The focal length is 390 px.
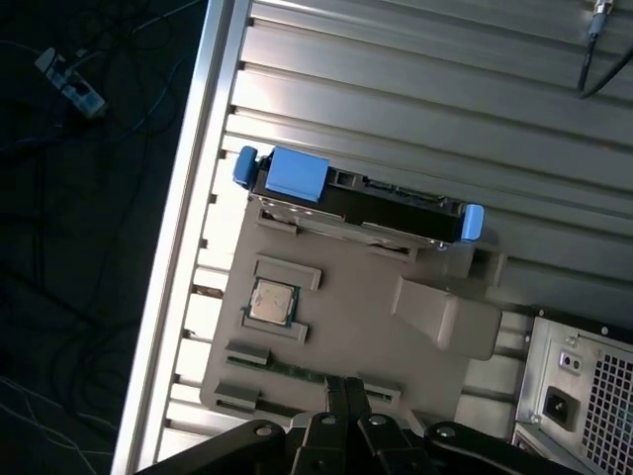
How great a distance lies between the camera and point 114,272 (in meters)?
1.146

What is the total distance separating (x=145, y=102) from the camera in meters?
1.160

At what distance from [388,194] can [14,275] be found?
1.308m

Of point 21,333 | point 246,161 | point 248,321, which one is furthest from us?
point 21,333

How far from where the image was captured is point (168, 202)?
338 millimetres

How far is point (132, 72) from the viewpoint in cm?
115.9

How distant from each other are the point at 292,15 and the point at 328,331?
0.278 meters

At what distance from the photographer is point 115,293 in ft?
3.762

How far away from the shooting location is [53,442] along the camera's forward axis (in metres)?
1.163

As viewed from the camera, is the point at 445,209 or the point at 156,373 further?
the point at 156,373

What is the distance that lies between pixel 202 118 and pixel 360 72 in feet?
0.474

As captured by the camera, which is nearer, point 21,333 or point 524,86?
point 524,86

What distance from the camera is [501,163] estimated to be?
346 millimetres

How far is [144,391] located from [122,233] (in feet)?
3.048

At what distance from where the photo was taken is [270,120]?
0.344 meters

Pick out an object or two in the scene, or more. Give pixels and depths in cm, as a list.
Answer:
- disk [358,205]: 18.6 cm
- processor chip [272,302]: 32.5 cm
- grey holder tray [366,317]: 33.5 cm

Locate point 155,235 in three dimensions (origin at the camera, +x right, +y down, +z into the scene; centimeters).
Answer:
(-47.5, -2.3, 115.3)

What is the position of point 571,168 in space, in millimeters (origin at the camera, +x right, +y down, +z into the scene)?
(228, -66, 347)
